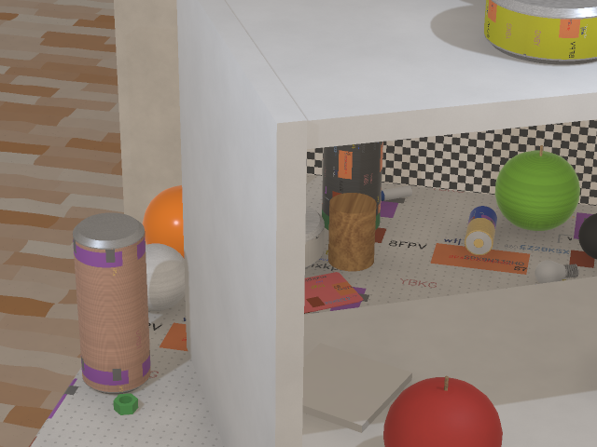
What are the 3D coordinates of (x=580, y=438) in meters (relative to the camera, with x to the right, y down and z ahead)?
(0.203, 0.154, 1.040)

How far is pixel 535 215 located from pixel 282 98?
22.18 inches

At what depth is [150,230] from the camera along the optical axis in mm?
1258

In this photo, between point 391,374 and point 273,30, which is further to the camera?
point 391,374

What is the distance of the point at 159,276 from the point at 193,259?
0.342 ft

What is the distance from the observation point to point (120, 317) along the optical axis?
1.077m

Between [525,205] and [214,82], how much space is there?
1.545 ft

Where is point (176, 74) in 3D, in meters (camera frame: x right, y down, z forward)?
(-0.191, -0.235, 2.274)

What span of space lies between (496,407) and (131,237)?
297 mm

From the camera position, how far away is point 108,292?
3.497 feet

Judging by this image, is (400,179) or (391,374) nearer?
(391,374)

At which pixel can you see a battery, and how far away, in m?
[395, 193], 1.410 m

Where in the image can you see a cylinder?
(352, 231)

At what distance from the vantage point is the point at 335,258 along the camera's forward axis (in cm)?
128.8

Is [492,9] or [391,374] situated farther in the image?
[391,374]

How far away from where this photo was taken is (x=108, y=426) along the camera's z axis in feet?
3.529

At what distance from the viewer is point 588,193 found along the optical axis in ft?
5.482

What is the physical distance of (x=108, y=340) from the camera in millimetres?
1085

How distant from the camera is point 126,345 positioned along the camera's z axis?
109.0cm
